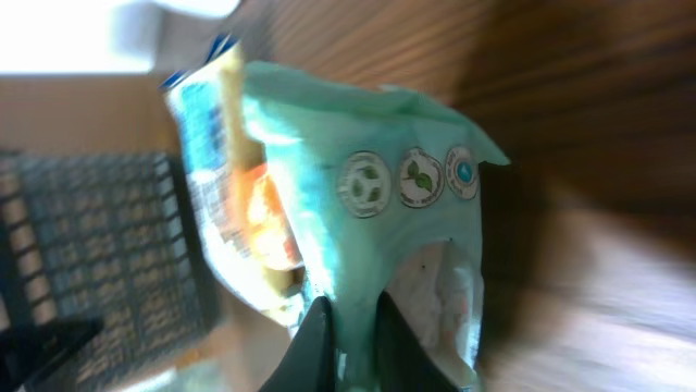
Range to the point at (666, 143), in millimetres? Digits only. 78
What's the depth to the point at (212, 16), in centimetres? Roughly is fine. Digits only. 35
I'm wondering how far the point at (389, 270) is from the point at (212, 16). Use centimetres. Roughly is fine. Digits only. 36
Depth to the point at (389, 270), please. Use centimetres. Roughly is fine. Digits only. 9
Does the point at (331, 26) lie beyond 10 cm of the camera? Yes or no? Yes.
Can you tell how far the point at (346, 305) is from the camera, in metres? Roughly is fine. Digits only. 0.08
